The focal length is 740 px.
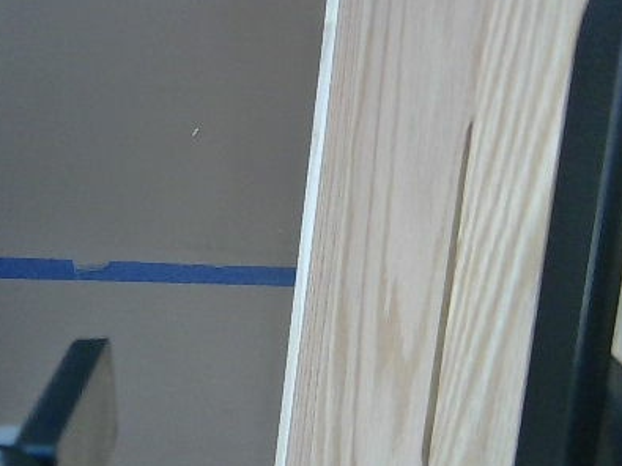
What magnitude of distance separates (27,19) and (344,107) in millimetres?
146

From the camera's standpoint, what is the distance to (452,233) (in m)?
0.239

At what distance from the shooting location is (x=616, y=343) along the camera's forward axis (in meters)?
0.155

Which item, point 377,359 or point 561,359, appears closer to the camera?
point 561,359

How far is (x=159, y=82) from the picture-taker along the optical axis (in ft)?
1.113

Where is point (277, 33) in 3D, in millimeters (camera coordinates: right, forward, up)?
(-16, 354, 97)

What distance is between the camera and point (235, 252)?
367 millimetres

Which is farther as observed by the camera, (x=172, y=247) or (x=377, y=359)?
(x=172, y=247)

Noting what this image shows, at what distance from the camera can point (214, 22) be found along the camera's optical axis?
34.3cm

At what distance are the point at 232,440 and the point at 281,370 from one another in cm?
4.3

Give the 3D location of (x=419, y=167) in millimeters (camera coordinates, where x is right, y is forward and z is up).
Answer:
(38, 262, 23)

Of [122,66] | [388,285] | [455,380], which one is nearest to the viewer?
[455,380]

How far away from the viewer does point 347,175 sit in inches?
12.77

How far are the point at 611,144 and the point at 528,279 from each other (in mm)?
85

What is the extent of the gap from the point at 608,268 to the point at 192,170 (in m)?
0.255

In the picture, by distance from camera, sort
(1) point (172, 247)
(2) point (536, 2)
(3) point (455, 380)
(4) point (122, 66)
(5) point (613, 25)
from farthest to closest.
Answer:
(1) point (172, 247)
(4) point (122, 66)
(3) point (455, 380)
(2) point (536, 2)
(5) point (613, 25)

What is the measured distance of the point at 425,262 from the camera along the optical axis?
0.254 metres

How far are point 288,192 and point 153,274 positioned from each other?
7.8cm

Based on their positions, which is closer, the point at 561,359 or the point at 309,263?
the point at 561,359

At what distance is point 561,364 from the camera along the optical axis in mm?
129

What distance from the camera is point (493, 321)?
0.215 metres

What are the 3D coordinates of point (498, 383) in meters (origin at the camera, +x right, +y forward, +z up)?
(0.052, 0.212, -0.042)

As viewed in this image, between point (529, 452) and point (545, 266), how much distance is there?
3.3 centimetres
